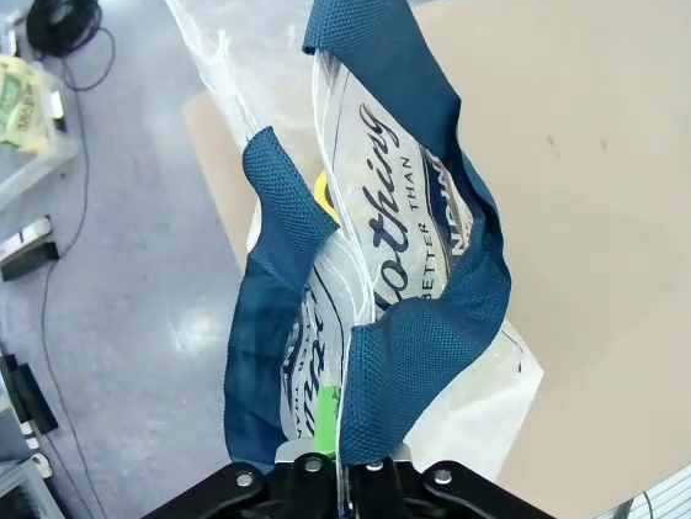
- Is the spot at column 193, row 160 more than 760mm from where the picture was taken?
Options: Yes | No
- Yes
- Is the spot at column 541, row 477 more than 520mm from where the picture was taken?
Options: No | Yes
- No
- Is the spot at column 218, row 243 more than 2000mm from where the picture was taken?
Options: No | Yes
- No
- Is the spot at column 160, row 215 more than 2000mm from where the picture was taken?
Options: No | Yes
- No
